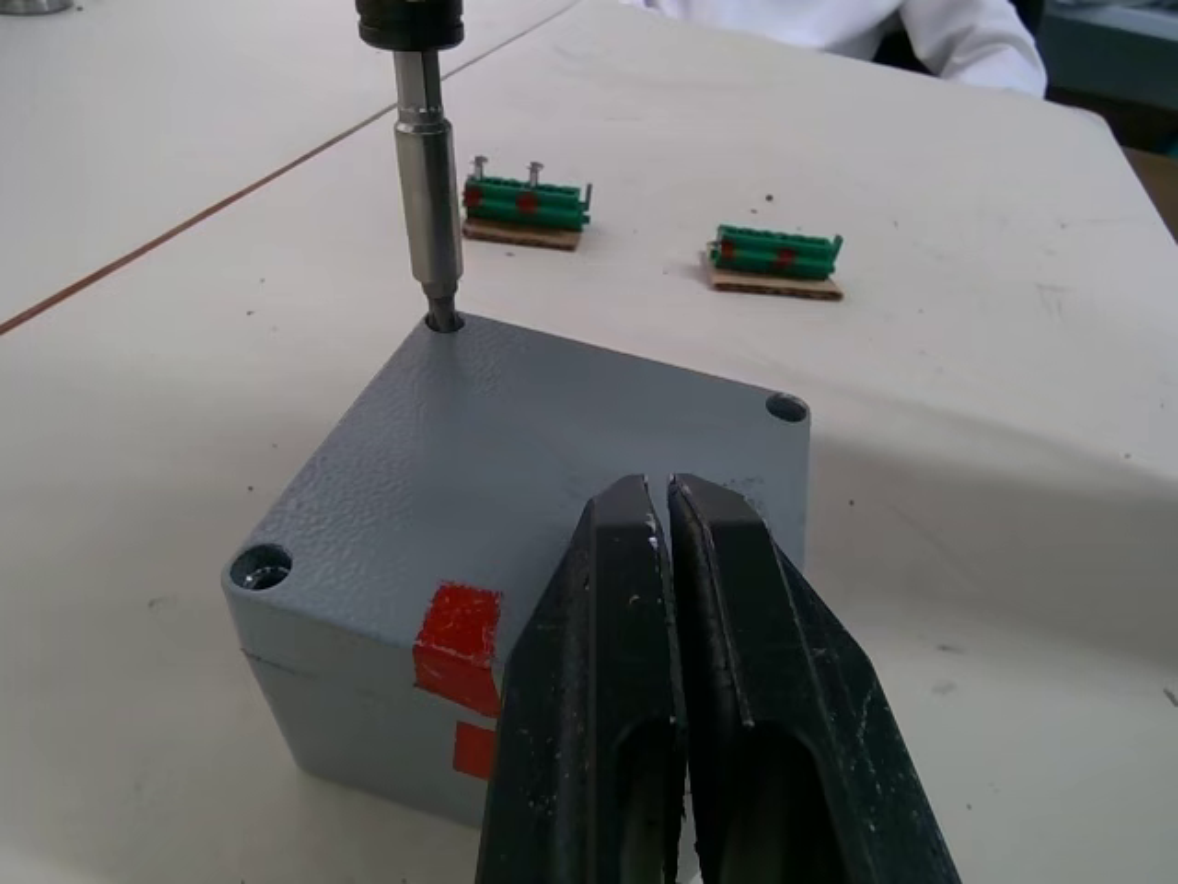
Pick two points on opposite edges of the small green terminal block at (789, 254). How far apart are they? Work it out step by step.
Real span ≈ 4.9 cm
Opposite edges: (709, 246), (833, 259)
Span in the image = √((833 − 709)² + (259 − 246)²) = 125 px
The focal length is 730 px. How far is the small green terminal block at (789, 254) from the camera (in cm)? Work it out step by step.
Depth = focal length × real span / span in the image = 730 × 4.9 / 125 = 28.6 cm
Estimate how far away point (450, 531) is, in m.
0.104
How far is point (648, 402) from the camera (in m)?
0.131
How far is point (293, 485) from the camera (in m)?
0.107
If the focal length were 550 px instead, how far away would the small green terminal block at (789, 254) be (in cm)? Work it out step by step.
Depth = focal length × real span / span in the image = 550 × 4.9 / 125 = 21.6 cm
